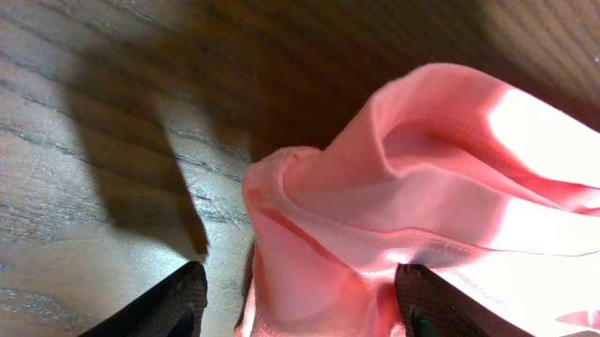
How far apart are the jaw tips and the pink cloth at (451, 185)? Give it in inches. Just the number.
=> 2.2
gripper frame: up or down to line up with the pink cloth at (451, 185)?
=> up
